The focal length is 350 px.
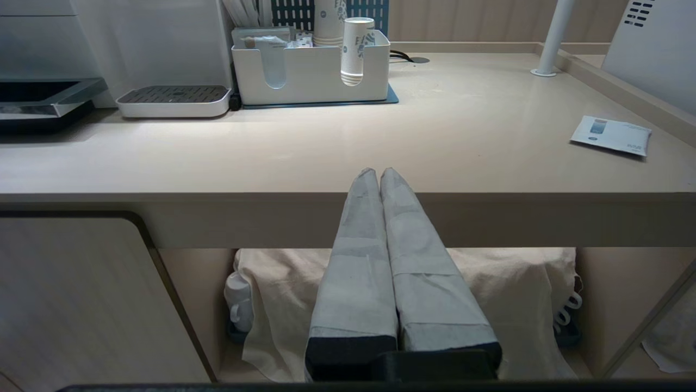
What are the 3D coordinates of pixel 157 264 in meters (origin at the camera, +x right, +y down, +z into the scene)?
(-0.276, 0.093, 0.520)

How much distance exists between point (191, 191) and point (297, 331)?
0.437 metres

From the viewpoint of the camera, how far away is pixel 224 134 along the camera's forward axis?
22.58 inches

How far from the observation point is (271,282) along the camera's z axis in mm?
734

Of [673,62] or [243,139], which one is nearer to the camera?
[243,139]

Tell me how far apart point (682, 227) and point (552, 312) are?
1.031ft

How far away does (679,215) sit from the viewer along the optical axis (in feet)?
1.515

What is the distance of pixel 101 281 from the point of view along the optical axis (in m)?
0.536

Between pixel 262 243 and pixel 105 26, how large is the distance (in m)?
0.472

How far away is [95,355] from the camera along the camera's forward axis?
2.163 feet

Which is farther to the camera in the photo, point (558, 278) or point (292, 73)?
point (558, 278)

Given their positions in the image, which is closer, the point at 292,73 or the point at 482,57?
the point at 292,73

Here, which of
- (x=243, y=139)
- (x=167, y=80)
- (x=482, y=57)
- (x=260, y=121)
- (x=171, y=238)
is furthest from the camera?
(x=482, y=57)

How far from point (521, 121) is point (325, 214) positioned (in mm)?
394

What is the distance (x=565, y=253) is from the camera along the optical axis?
0.736 m

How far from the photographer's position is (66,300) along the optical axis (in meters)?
0.564

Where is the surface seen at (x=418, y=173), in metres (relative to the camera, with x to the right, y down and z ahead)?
(0.096, -0.036, 0.473)

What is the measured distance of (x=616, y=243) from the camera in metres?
0.495

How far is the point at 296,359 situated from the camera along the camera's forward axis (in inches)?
30.07

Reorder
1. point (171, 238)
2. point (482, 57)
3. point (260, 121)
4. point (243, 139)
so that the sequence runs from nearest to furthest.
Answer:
point (171, 238)
point (243, 139)
point (260, 121)
point (482, 57)

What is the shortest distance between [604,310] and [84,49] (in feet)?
3.530

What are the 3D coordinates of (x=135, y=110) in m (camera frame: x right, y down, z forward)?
(-0.364, -0.157, 0.613)

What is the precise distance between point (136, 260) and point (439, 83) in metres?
0.666
